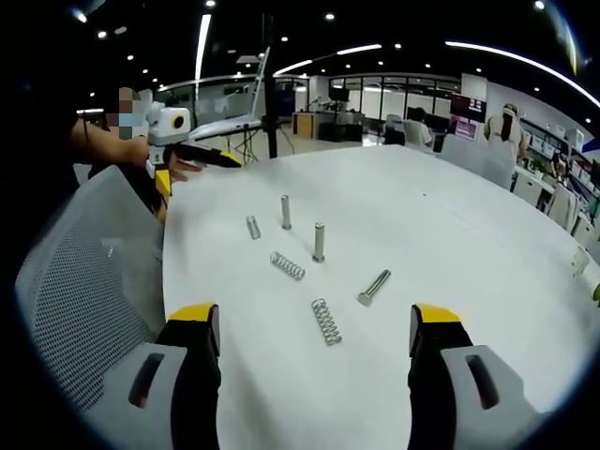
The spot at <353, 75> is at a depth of 186.8 in.
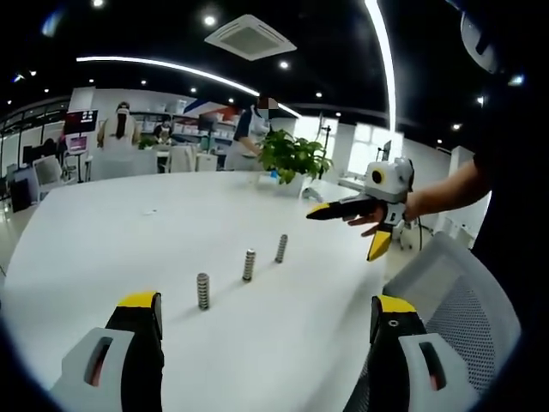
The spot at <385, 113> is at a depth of 136.5 in.
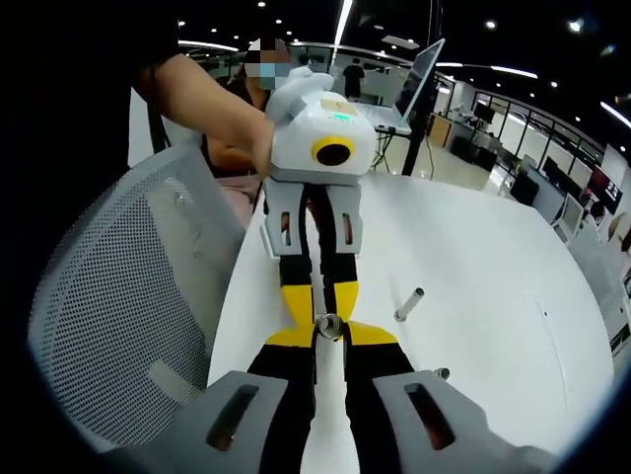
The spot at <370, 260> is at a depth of 12.0 in.
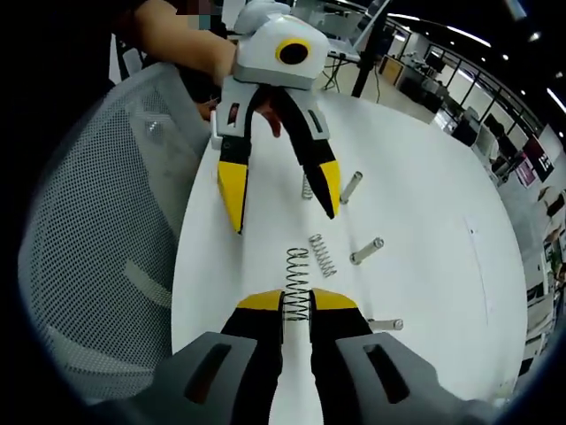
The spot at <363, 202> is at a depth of 10.8 in.
